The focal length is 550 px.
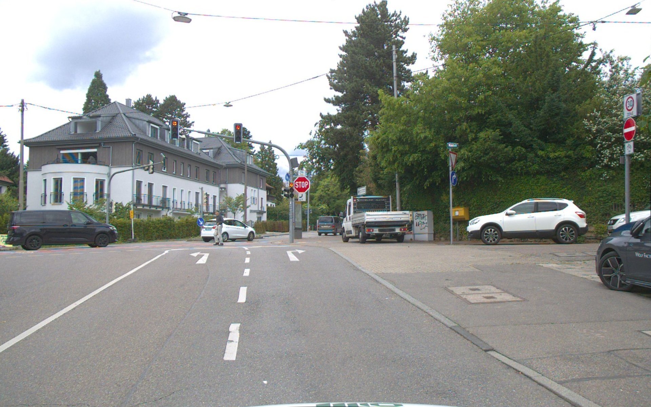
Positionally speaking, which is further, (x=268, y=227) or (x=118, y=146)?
(x=268, y=227)

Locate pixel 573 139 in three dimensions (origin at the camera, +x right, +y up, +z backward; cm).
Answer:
(956, 228, -2158)

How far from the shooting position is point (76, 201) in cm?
4957

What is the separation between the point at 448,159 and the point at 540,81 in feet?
16.9

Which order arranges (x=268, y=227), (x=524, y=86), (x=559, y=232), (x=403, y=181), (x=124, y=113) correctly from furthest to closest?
(x=268, y=227), (x=124, y=113), (x=403, y=181), (x=524, y=86), (x=559, y=232)

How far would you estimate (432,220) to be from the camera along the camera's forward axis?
26.9 m

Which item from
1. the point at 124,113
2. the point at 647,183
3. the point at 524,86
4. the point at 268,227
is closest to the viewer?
the point at 647,183

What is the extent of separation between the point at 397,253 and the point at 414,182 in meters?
10.7

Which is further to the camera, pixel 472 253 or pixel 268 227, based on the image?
pixel 268 227

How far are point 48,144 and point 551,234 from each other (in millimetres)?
52203

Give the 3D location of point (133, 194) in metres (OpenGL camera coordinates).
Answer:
(-19.45, 0.57, -54.04)

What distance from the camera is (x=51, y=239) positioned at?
88.3 ft

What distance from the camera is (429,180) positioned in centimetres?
2530

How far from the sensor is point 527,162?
75.1 feet

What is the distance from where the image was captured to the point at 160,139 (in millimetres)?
60864

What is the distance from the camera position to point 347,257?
15338mm

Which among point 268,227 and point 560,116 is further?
point 268,227

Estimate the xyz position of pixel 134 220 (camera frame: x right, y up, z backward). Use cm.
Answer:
(-1649, -163, -4585)

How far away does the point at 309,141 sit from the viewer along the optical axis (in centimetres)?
4091

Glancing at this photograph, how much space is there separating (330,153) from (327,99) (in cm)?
414

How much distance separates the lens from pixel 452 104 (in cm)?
2330

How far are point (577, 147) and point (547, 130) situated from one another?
5.22 feet

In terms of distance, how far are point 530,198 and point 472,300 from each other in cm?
1300
